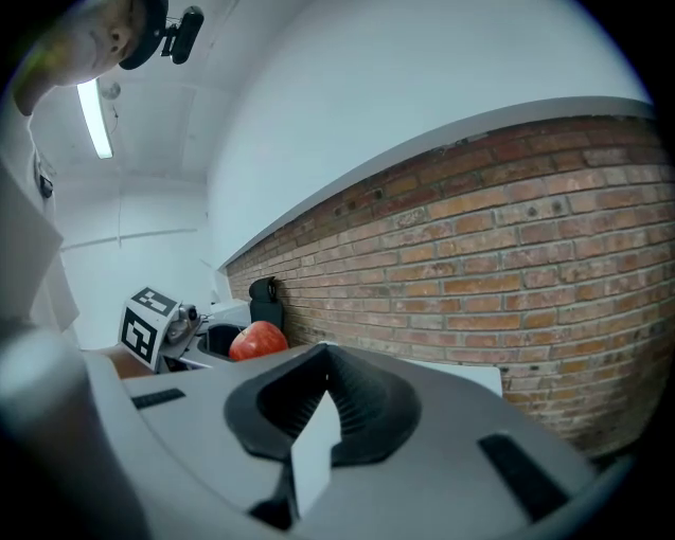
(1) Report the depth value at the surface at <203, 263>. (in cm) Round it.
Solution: 195 centimeters
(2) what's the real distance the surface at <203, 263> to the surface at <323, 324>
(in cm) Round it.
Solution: 224 centimeters
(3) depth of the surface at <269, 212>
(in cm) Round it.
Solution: 73 centimeters
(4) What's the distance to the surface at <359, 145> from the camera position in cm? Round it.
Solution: 38 centimeters
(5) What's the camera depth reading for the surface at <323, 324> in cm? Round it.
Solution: 81 centimeters
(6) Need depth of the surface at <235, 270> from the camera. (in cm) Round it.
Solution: 174 centimeters
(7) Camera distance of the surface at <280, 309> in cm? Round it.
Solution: 86 centimeters
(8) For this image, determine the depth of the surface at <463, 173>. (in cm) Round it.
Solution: 34 centimeters
